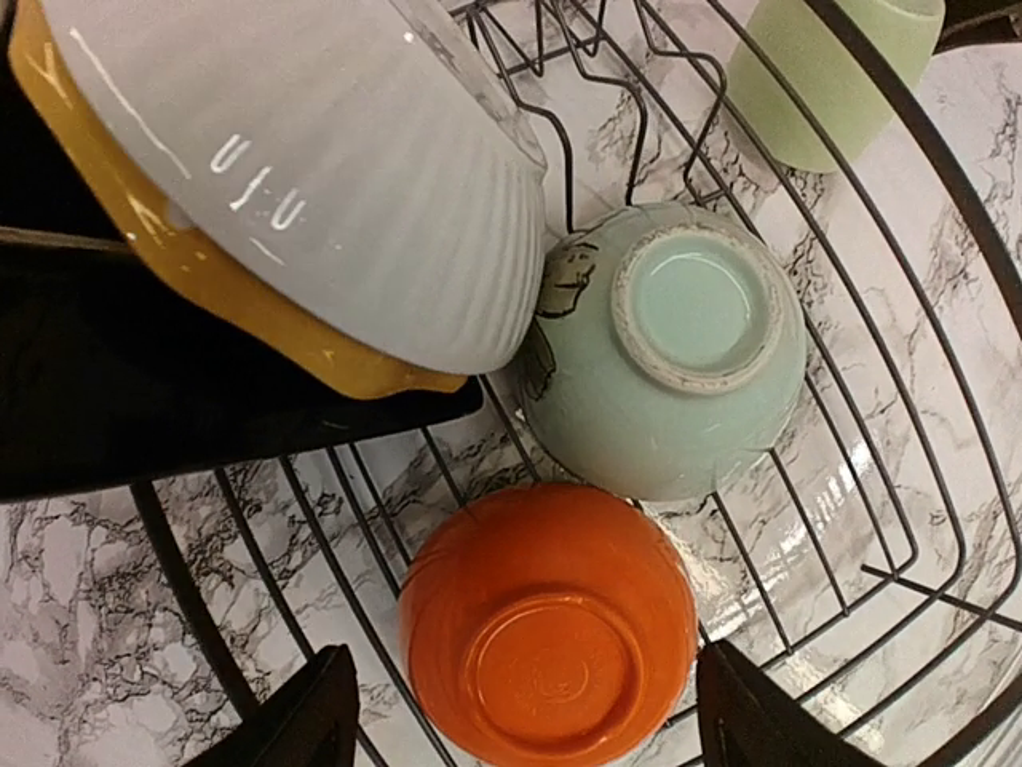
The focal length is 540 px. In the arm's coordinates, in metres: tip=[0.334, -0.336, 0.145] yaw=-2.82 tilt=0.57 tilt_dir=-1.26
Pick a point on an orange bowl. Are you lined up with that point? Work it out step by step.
Orange bowl: at (548, 606)
Going straight down, the gripper lands at: (526, 610)
Offset right in the picture ≈ 0.007 m
Offset up in the picture ≈ 0.001 m
Picture right, in the arm's axes = (cos(yaw), sin(yaw)) = (cos(-2.82), sin(-2.82)) = (-0.949, -0.316)
Picture up, in the arm's axes = (-sin(yaw), cos(yaw)) = (0.316, -0.949)
Move = offset right × picture right + offset up × picture up = 0.007 × (-0.949, -0.316) + 0.001 × (0.316, -0.949) = (-0.006, -0.003) m
Target = tip + move = (0.334, -0.336) + (-0.006, -0.003) = (0.328, -0.339) m
Distance to move = √((-0.006)² + (-0.003)²) = 0.007 m
Lined up (within 0.02 m)? 0.007 < 0.02, so yes
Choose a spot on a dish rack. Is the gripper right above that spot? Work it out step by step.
Dish rack: at (569, 32)
Going straight down, the gripper lands at: (526, 610)
Offset right in the picture ≈ 0.030 m
Offset up in the picture ≈ 0.270 m
Picture right, in the arm's axes = (cos(yaw), sin(yaw)) = (cos(-2.82), sin(-2.82)) = (-0.949, -0.316)
Picture up, in the arm's axes = (-sin(yaw), cos(yaw)) = (0.316, -0.949)
Move = offset right × picture right + offset up × picture up = 0.030 × (-0.949, -0.316) + 0.270 × (0.316, -0.949) = (0.057, -0.266) m
Target = tip + move = (0.334, -0.336) + (0.057, -0.266) = (0.391, -0.602) m
Distance to move = √(0.057² + (-0.266)²) = 0.272 m
Lined up (within 0.02 m)? 0.272 ≥ 0.02, so no
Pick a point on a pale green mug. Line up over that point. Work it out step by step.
Pale green mug: at (796, 40)
Going straight down, the gripper lands at: (526, 610)
Offset right in the picture ≈ 0.113 m
Offset up in the picture ≈ 0.201 m
Picture right, in the arm's axes = (cos(yaw), sin(yaw)) = (cos(-2.82), sin(-2.82)) = (-0.949, -0.316)
Picture up, in the arm's axes = (-sin(yaw), cos(yaw)) = (0.316, -0.949)
Move = offset right × picture right + offset up × picture up = 0.113 × (-0.949, -0.316) + 0.201 × (0.316, -0.949) = (-0.044, -0.226) m
Target = tip + move = (0.334, -0.336) + (-0.044, -0.226) = (0.290, -0.562) m
Distance to move = √((-0.044)² + (-0.226)²) = 0.230 m
Lined up to begin with (within 0.02 m)? 0.230 ≥ 0.02, so no
